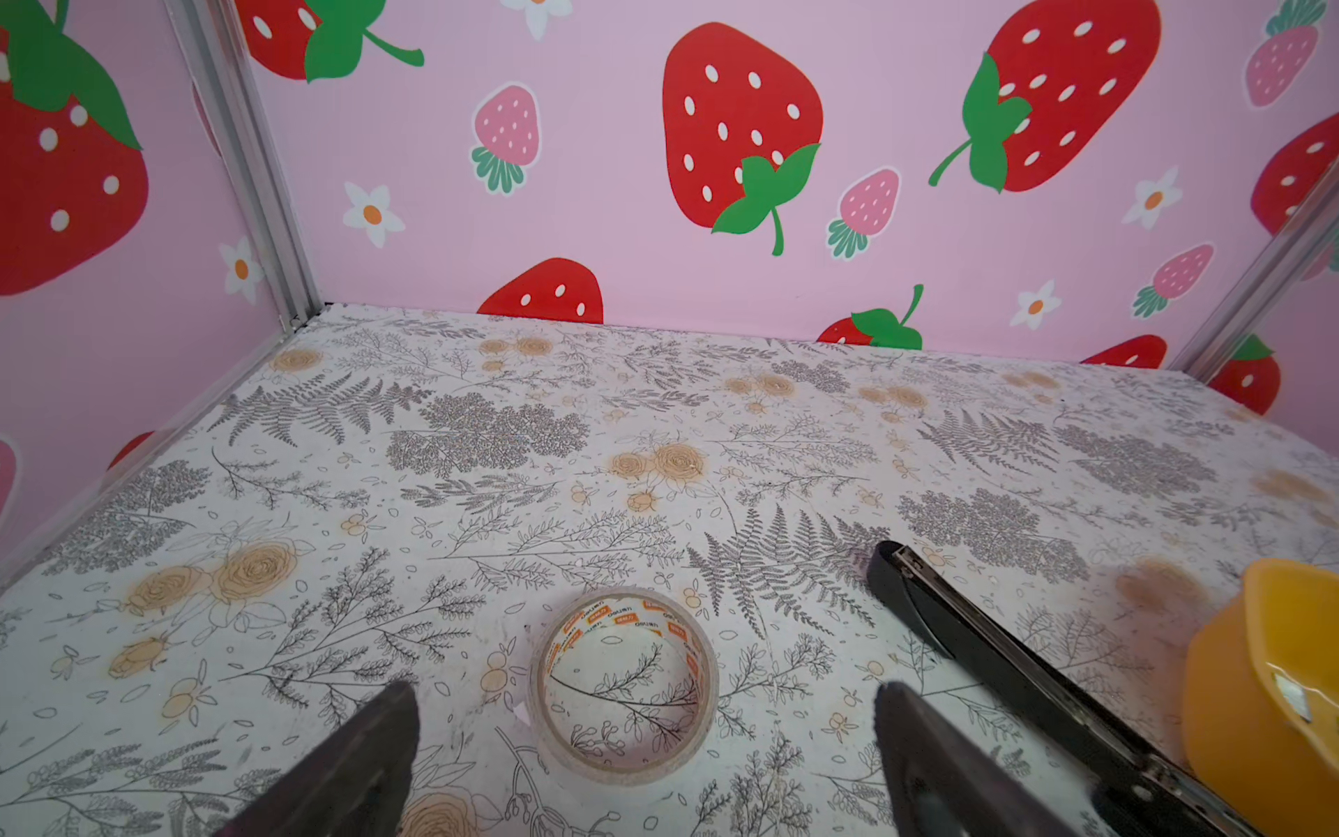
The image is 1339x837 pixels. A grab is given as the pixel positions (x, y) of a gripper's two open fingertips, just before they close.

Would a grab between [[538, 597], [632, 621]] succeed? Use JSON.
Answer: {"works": false, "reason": "finger_hits_object"}

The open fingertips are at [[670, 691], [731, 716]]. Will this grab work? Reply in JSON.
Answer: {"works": true}

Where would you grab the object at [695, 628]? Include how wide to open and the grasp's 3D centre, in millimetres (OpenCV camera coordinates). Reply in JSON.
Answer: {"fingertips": [[672, 700], [734, 709]], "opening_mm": 31, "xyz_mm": [26, 124, 233]}

